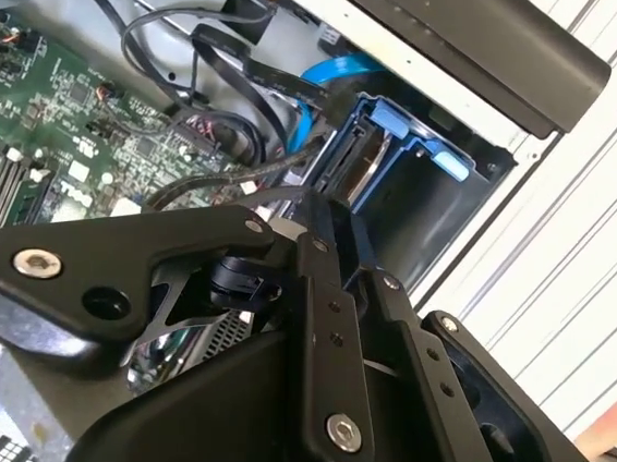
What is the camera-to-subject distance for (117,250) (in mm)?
81

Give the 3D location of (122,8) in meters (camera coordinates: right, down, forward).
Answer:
(-0.130, -0.156, 0.305)

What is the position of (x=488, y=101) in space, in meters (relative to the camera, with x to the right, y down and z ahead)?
(0.069, -0.049, 0.164)

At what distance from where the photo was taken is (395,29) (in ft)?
0.521

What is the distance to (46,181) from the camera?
33.5cm

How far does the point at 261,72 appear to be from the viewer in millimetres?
157

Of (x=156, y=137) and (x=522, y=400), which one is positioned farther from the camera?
(x=156, y=137)

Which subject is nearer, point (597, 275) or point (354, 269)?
point (354, 269)

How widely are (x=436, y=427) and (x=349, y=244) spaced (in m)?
0.079

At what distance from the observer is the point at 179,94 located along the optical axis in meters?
0.320

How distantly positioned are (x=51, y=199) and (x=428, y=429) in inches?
14.03

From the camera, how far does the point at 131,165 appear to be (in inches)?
13.15

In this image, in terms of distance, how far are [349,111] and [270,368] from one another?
0.332ft

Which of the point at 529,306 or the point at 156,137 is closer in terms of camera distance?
the point at 156,137

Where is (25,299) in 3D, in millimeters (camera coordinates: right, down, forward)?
(-42, 10, 64)

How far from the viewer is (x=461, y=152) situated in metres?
0.183

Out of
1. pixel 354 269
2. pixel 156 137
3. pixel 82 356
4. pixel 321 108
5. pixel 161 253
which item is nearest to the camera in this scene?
pixel 82 356

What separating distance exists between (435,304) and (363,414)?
308mm

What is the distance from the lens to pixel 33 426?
0.063 m

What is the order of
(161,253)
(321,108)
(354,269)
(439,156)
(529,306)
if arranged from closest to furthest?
(161,253) → (354,269) → (321,108) → (439,156) → (529,306)

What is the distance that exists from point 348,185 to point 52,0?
27.7 centimetres

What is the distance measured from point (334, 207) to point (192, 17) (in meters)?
0.142

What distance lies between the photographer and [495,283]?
34.9 centimetres
